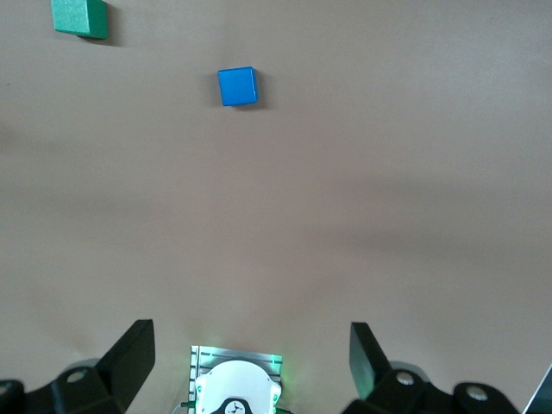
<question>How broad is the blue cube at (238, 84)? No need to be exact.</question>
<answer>Around 5 centimetres</answer>
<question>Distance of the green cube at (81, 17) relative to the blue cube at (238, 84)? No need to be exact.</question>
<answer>Around 22 centimetres</answer>
